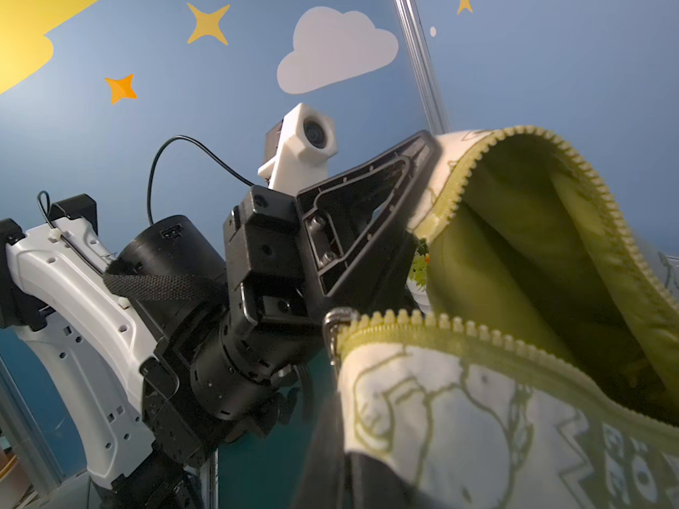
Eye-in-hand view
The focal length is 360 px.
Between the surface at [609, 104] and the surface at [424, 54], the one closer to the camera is the surface at [609, 104].
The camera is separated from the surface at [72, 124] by 25.8 inches.
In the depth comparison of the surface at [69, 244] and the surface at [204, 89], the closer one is the surface at [69, 244].
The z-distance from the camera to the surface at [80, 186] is 26.7 inches.
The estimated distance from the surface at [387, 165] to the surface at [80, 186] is 29.2 inches.
